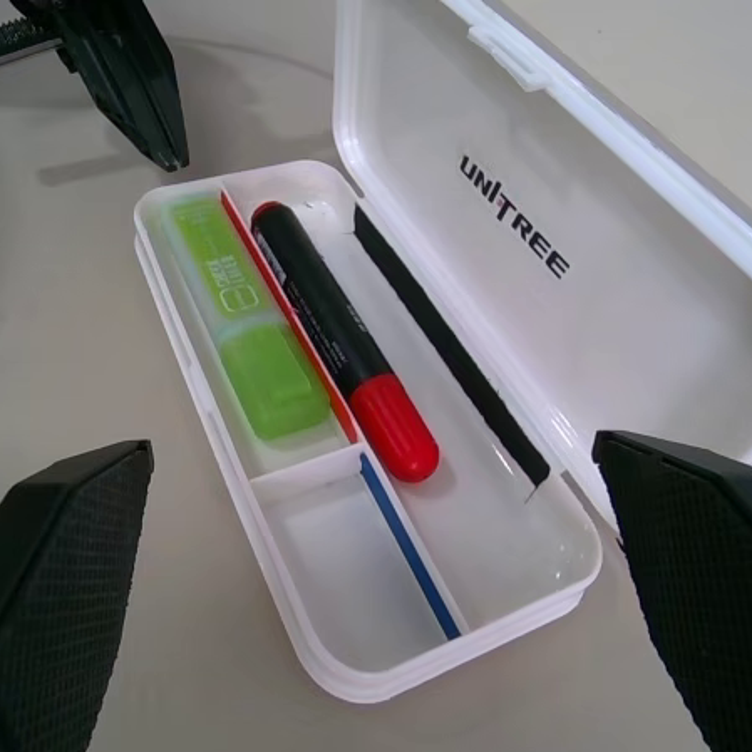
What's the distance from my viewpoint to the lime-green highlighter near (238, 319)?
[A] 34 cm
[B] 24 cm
[B] 24 cm

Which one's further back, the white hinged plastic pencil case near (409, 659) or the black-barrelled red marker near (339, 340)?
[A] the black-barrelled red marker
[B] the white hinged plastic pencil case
[A] the black-barrelled red marker

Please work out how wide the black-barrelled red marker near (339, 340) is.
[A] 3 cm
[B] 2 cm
[B] 2 cm

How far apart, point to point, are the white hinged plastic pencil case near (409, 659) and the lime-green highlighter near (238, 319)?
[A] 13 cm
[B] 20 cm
[A] 13 cm

